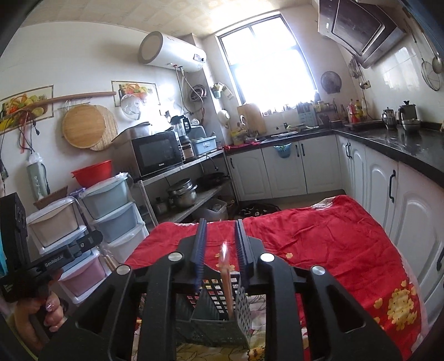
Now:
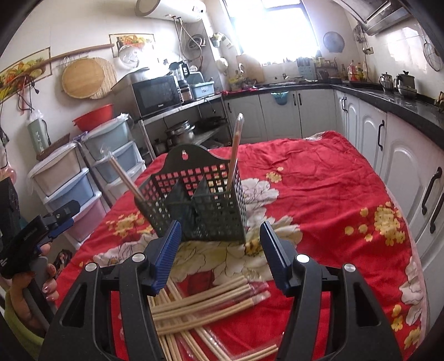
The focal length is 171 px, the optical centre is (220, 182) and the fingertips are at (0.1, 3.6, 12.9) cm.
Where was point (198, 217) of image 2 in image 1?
[198, 331]
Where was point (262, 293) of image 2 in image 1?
out of view
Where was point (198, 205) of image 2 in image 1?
[198, 325]
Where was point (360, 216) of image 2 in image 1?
[374, 308]
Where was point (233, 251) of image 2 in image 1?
[236, 359]
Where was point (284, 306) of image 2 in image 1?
out of view
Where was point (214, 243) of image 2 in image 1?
[216, 348]
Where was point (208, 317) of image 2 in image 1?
out of view
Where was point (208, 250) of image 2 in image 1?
[210, 355]
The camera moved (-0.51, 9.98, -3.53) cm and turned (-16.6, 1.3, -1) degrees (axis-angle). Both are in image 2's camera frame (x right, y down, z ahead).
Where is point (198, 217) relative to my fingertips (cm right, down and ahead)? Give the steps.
Match in image 1: (198, 331)
Lens distortion: too large to triangulate
Depth ≈ 26.0 cm
Right of the camera = (x − centre x) × depth ÷ focal length = (198 − 220) × 26.0 ÷ 171 = -3.3 cm
Down from the camera = (y − centre y) × depth ÷ focal length = (217 − 182) × 26.0 ÷ 171 = 5.3 cm
Offset = (right, down, depth) − fingertips = (-3.3, 5.3, 26.0) − (0.1, 3.6, 12.9) = (-3.4, 1.7, 13.1) cm
Would closing now pinch that exact spot? no
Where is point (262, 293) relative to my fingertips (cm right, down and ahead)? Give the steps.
Match in image 1: out of view, so can't triangulate
Depth ≈ 18.4 cm
Right of the camera ≈ 5.5 cm
Down from the camera ≈ 14.5 cm
Offset = (right, down, depth) − fingertips = (5.5, 14.5, 18.4) − (0.1, 3.6, 12.9) = (5.4, 10.9, 5.5) cm
Would closing now pinch that exact spot? no
